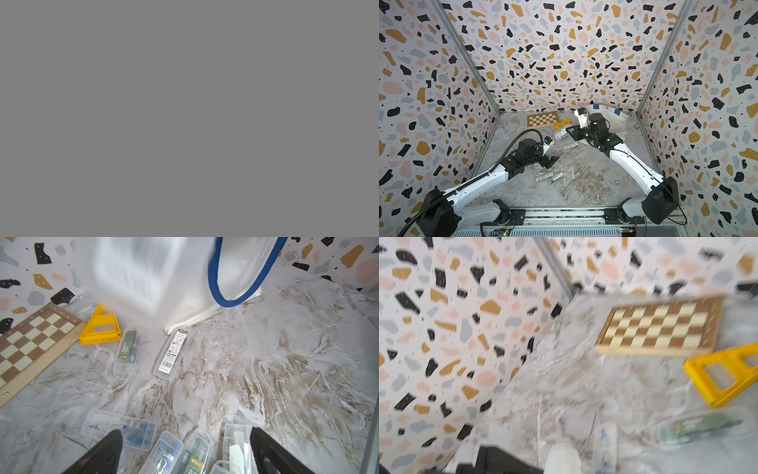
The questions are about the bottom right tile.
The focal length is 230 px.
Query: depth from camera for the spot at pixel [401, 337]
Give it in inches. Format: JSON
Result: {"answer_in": 22.3}
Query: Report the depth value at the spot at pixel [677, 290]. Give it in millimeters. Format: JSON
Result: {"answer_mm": 577}
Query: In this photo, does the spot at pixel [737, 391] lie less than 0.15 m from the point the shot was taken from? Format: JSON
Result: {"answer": false}
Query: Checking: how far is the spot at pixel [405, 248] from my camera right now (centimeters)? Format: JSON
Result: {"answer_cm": 54.8}
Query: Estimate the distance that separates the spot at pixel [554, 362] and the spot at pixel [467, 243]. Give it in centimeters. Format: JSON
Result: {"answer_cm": 37.1}
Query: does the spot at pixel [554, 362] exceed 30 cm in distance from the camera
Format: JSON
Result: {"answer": true}
